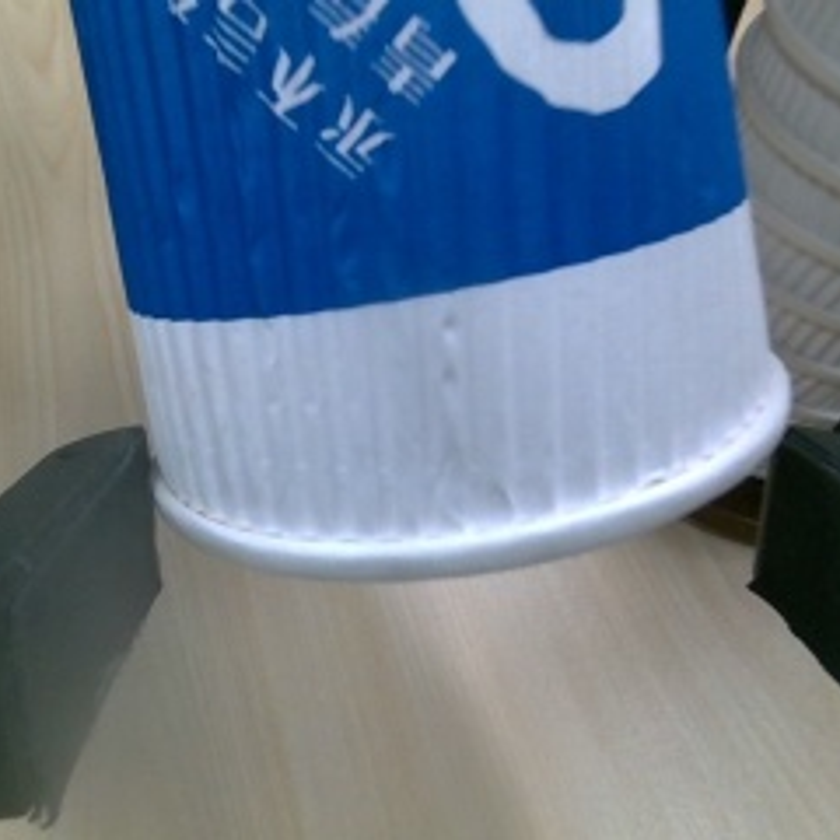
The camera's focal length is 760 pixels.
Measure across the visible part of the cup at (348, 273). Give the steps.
Actual span ≈ 6.5 cm
Endpoints: (133, 311), (747, 205)
Span in the image = √((747 − 133)² + (311 − 205)²) = 623 px
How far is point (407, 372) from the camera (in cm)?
7.1
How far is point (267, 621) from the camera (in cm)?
20.2
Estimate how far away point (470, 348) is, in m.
0.070
